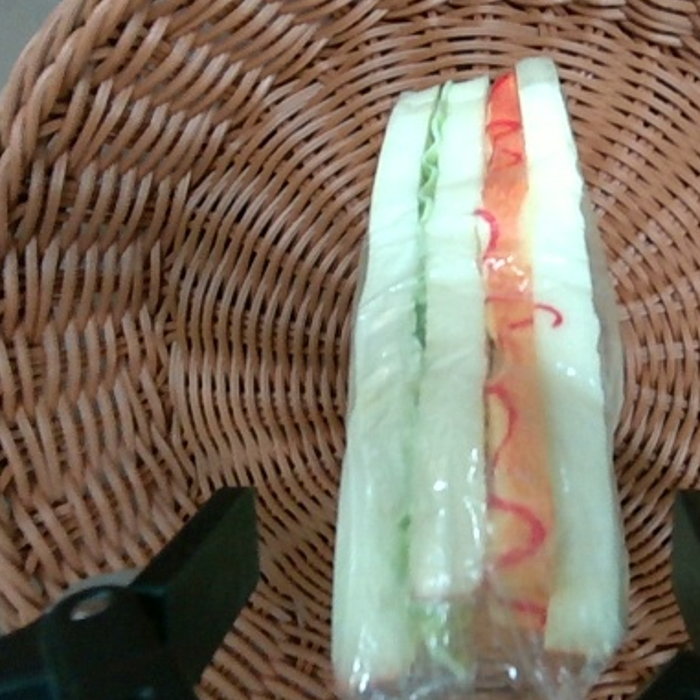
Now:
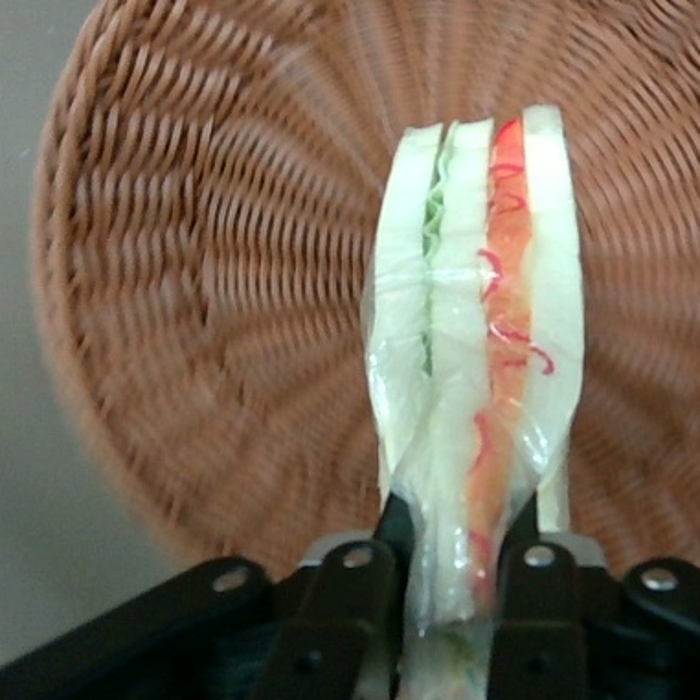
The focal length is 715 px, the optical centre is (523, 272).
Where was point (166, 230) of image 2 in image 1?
[123, 316]
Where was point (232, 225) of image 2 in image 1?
[211, 309]
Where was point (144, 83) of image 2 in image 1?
[103, 129]
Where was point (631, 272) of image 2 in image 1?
out of view
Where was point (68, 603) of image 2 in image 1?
out of view
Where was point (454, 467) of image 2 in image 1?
moved
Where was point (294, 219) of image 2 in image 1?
[294, 305]
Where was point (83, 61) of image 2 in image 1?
[21, 100]
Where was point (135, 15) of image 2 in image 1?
[96, 42]
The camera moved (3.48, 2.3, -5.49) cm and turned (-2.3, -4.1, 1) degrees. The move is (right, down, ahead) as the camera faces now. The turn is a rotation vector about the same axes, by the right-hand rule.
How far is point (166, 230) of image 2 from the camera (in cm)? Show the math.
Same point in image 1: (123, 316)
Lens distortion: small
Without the rotation = (123, 316) rotated by (2.3, 4.1, -1) degrees = (189, 292)
Parallax in y = 292 - 230 = 62 px
Pixels from centre = 292 - 272 = 20 px
Depth = (focal length * move down - pixels from centre * move ahead) / parallax = (715 * 2.3 - 20 * (-5.49)) / 62 = (1644.5 - (-109.8)) / 62 = 1754.3 / 62 = 28.3 cm
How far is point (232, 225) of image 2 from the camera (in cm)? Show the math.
Same point in image 1: (211, 309)
Lens distortion: small
Without the rotation = (211, 309) rotated by (2.3, 4.1, -1) degrees = (271, 284)
Parallax in y = 284 - 225 = 59 px
Pixels from centre = 284 - 272 = 12 px
Depth = (focal length * move down - pixels from centre * move ahead) / parallax = (715 * 2.3 - 12 * (-5.49)) / 59 = (1644.5 - (-65.88)) / 59 = 1710.38 / 59 = 29.0 cm
